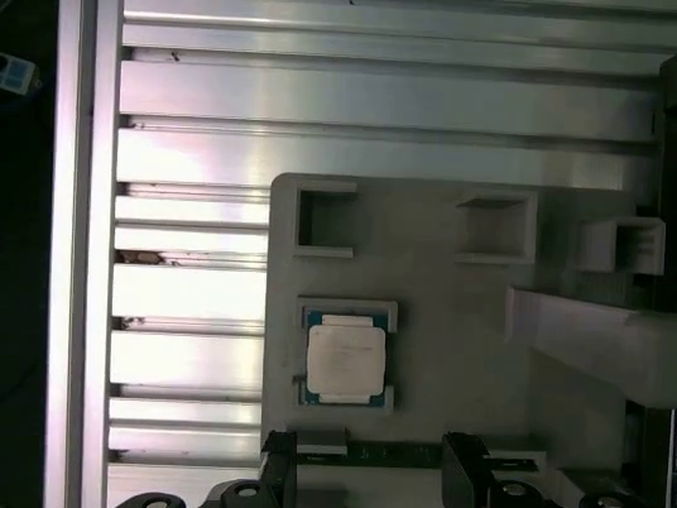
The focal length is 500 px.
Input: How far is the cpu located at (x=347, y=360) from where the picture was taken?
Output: 27.6 centimeters
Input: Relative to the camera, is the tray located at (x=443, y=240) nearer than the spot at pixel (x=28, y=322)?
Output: yes
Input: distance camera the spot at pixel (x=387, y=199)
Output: 29.0 centimeters
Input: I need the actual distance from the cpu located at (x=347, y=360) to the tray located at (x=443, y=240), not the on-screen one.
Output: 8.8 centimeters
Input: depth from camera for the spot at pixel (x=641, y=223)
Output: 25.6 centimeters
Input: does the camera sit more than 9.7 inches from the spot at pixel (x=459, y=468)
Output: no
